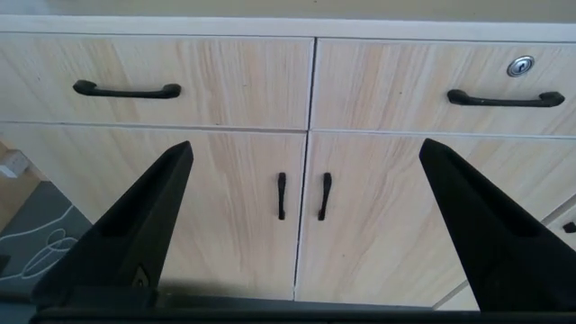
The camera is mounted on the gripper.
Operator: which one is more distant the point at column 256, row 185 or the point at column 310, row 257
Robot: the point at column 310, row 257
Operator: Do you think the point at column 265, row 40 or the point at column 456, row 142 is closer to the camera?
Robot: the point at column 265, row 40
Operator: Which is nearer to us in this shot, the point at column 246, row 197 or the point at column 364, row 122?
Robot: the point at column 364, row 122
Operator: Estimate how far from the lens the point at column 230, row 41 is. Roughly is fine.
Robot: 32 cm
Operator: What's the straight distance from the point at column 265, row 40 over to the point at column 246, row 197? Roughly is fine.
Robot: 33 cm
